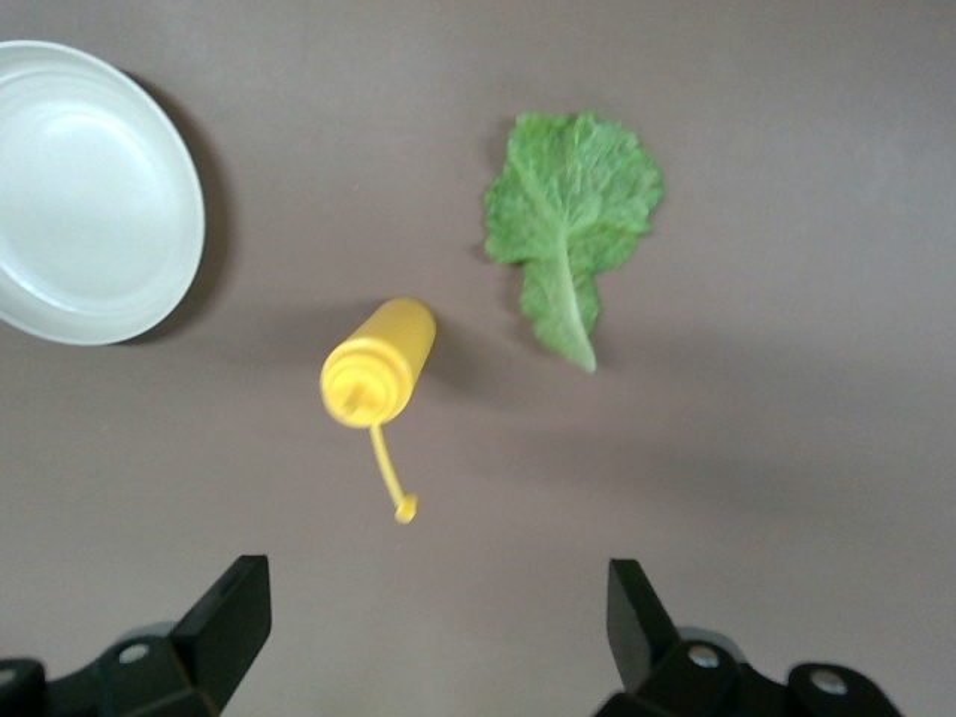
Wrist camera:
With image x growing to the right, if the target is the yellow squeeze bottle seen at (x=369, y=374) and the gripper is at the green lettuce leaf, is the error (target x minus gripper x) positive or negative?
A) negative
B) positive
Answer: A
A vertical partition drawn in the image halfway between the yellow squeeze bottle seen at (x=369, y=374) and the green lettuce leaf splits the picture in two. Which part holds the yellow squeeze bottle seen at (x=369, y=374): left or right?
A) right
B) left
Answer: B
